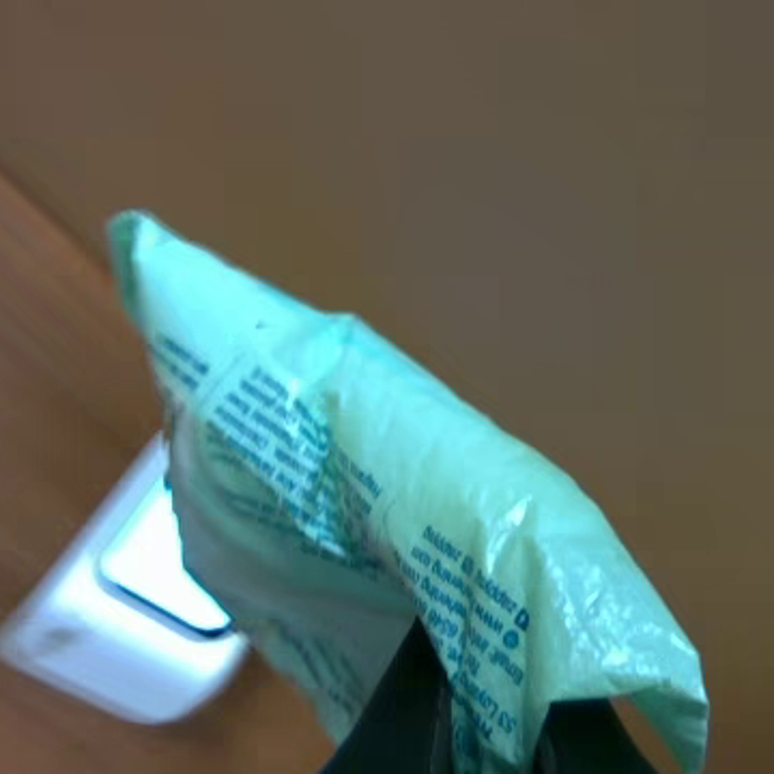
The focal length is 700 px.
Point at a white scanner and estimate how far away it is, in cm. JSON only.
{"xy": [136, 620], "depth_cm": 32.0}
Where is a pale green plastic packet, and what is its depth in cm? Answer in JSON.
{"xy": [373, 506], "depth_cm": 8.5}
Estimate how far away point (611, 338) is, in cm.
39.7
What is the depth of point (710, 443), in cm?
41.6
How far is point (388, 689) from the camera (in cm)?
6.9
